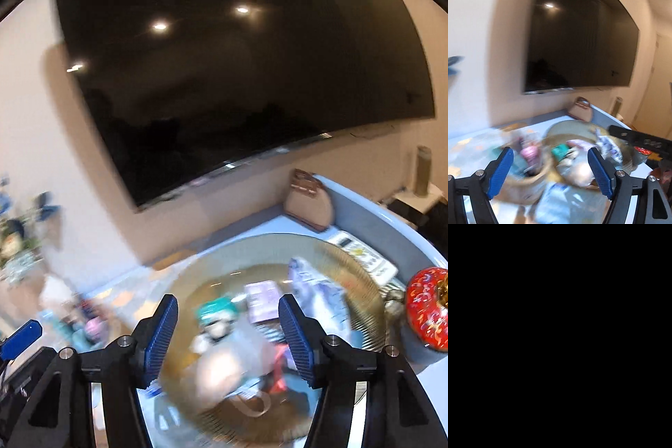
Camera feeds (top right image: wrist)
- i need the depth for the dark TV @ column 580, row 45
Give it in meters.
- Looks like 0.388 meters.
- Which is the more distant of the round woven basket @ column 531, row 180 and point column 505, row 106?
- Point column 505, row 106 is the farther one.
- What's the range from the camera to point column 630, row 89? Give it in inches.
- 53.7 inches.
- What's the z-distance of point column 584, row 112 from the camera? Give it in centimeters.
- It's 54.7 centimeters away.
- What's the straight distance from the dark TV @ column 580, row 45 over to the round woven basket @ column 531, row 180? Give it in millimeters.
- Around 432 millimeters, point to point.
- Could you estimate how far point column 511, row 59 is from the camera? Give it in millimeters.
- Roughly 352 millimeters.
